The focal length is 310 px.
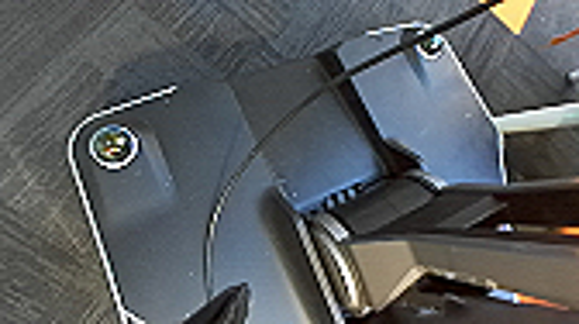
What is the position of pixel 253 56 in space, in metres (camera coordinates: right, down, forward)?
(-0.080, -0.282, 0.766)

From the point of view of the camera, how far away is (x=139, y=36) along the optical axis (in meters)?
0.69

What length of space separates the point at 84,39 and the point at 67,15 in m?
0.06

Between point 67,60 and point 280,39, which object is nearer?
point 67,60

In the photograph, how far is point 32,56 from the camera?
0.62 meters

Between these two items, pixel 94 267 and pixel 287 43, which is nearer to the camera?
pixel 94 267

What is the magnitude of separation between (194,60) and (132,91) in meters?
0.16

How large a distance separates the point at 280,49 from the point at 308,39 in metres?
0.09

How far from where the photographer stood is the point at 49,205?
584 mm

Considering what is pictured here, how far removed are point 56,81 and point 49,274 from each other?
1.243 feet

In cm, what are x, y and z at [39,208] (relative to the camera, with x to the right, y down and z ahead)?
(-46.3, 7.2, 57.8)

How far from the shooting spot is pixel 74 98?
2.062 feet

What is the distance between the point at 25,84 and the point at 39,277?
14.73 inches

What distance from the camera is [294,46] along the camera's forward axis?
80.6 centimetres

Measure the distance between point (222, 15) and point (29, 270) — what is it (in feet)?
2.22

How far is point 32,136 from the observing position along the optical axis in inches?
23.44

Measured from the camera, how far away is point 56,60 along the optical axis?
2.066 feet

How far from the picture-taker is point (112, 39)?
670 mm

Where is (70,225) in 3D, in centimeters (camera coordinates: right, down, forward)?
(-41.2, 10.6, 58.9)

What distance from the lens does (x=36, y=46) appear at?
2.041 ft
